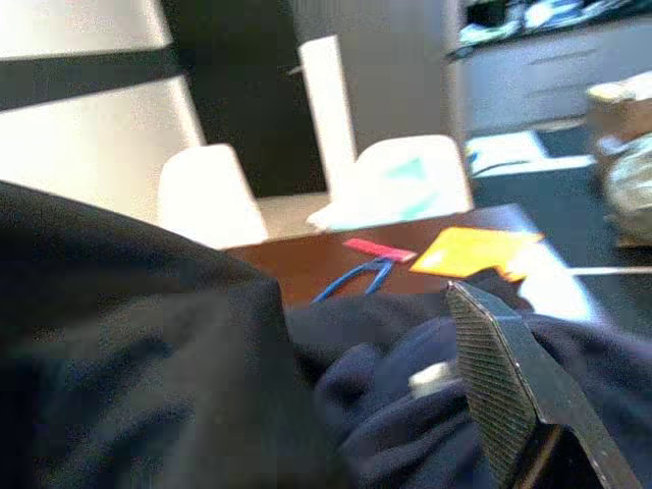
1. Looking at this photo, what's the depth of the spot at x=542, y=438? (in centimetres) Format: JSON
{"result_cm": 6.6}
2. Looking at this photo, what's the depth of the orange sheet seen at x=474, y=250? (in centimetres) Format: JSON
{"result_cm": 58.2}
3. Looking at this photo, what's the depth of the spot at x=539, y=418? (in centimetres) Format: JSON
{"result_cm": 6.5}
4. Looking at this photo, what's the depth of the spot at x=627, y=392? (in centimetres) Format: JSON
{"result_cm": 20.8}
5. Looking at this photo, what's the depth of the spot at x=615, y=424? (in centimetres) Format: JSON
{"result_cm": 19.7}
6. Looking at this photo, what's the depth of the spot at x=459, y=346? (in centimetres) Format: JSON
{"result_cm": 10.1}
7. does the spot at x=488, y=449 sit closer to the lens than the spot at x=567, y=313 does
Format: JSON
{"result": true}
